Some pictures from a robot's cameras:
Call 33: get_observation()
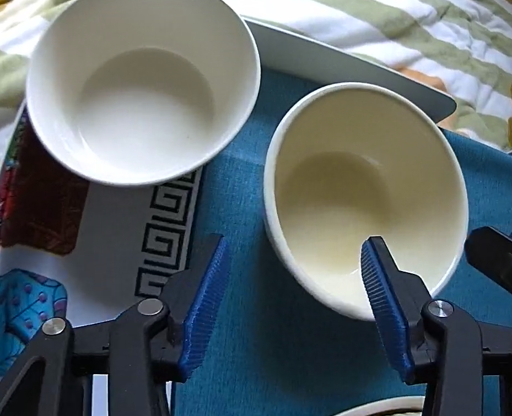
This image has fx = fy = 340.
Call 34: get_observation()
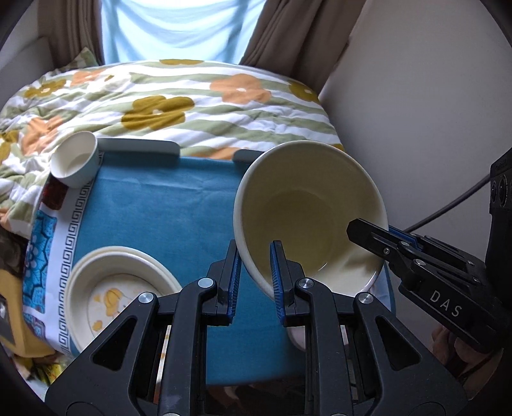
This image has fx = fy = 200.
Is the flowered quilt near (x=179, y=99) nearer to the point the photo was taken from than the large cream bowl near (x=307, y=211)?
no
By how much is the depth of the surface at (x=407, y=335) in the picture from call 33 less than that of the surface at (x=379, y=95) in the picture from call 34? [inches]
24.2
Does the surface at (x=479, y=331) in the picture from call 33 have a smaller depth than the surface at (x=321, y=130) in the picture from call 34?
yes
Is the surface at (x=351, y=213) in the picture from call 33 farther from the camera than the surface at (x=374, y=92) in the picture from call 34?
no
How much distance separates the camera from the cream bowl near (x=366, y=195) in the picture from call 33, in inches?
7.6
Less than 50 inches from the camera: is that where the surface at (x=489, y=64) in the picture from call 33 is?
yes
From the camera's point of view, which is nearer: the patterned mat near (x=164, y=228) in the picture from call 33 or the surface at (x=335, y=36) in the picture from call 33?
patterned mat near (x=164, y=228) in the picture from call 33
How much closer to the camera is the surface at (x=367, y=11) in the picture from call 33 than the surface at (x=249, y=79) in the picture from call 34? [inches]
16.7
